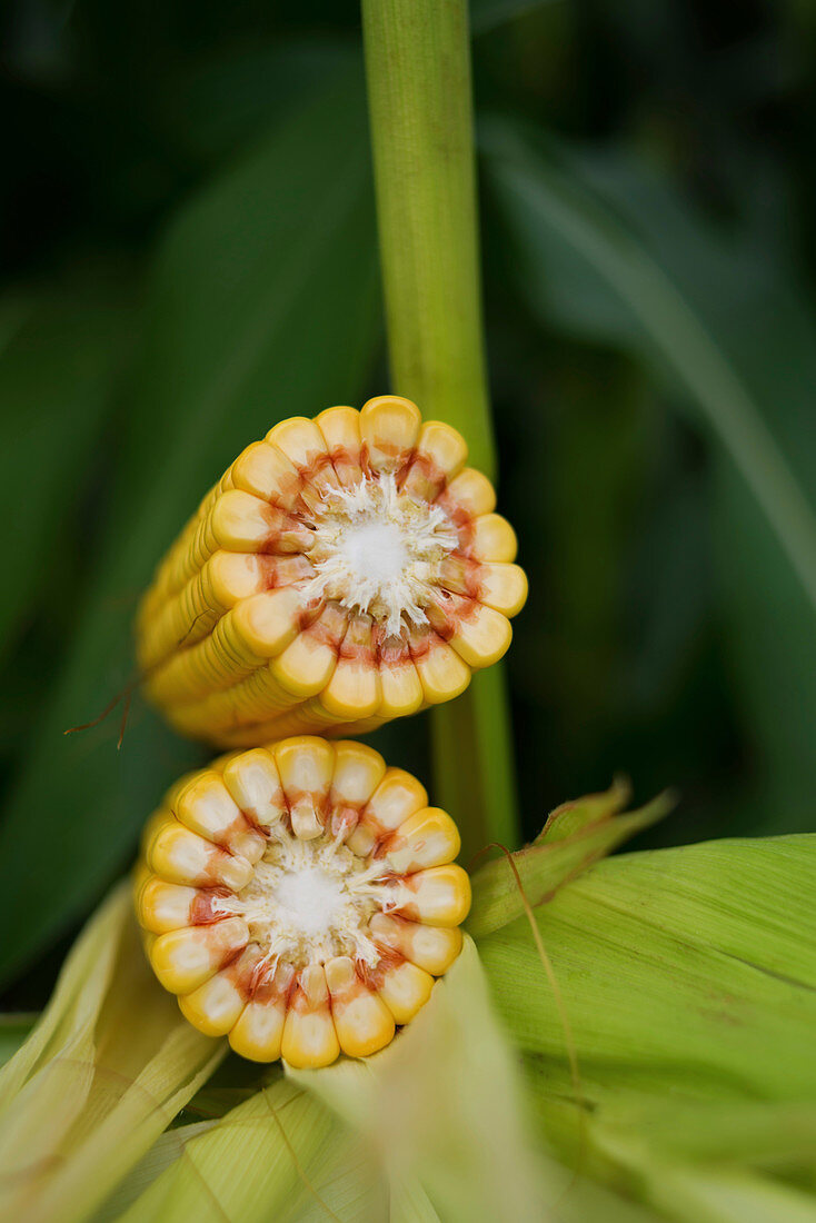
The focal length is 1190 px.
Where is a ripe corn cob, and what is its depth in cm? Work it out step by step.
Pixel: (331, 579)
Endpoints: (148, 694), (489, 485)
Apparent size = √((489 − 148)² + (694 − 485)²) = 400 px
True size ≈ 6.2 cm
Depth = focal length × true size / apparent size = 1190 × 6.2 / 400 = 18.4 cm
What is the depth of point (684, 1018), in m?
0.179
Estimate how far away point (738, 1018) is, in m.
0.178
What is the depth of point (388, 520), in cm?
18.3
